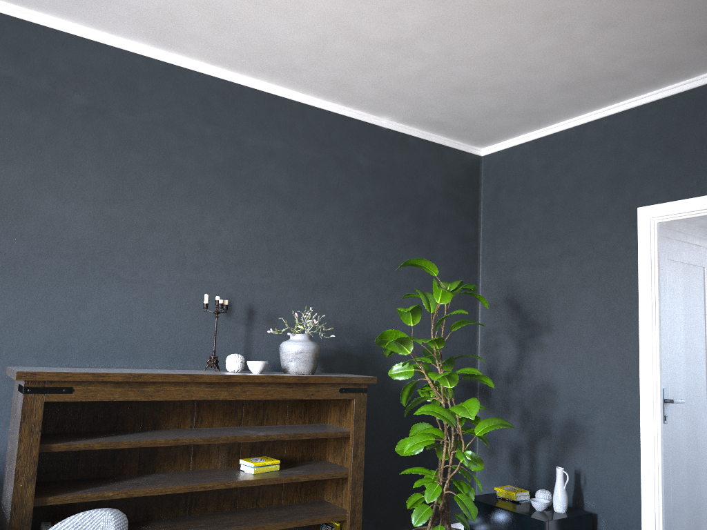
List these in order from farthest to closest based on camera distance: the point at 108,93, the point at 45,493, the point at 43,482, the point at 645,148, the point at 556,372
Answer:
the point at 556,372 > the point at 645,148 > the point at 108,93 > the point at 43,482 > the point at 45,493

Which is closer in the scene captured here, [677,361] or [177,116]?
[177,116]

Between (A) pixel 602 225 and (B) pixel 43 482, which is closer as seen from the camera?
(B) pixel 43 482

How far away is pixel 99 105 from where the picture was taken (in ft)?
11.0

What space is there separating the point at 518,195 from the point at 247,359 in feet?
7.85

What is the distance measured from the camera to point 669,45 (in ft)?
10.6

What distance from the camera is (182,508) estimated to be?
11.1ft

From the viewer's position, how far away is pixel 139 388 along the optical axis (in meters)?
2.94

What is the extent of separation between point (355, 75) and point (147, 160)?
1.35 meters

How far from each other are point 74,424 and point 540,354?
9.87 ft

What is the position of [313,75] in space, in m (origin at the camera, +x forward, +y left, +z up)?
(3.79, 0.25, 1.23)

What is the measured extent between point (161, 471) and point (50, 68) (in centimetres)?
223

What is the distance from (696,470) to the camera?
3.91 meters

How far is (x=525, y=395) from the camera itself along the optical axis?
440 cm

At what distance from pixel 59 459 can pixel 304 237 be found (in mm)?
1892

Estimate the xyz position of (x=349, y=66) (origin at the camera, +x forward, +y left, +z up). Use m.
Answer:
(3.65, 0.02, 1.24)

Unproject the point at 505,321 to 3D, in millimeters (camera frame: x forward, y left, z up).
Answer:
(4632, -1147, -352)

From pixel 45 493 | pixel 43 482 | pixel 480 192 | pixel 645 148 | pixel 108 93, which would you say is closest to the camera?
pixel 45 493

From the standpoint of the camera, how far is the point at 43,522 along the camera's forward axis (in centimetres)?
289

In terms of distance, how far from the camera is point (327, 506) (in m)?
3.74

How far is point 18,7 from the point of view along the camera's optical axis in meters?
3.14

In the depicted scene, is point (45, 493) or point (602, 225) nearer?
point (45, 493)

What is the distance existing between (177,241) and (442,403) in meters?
1.80
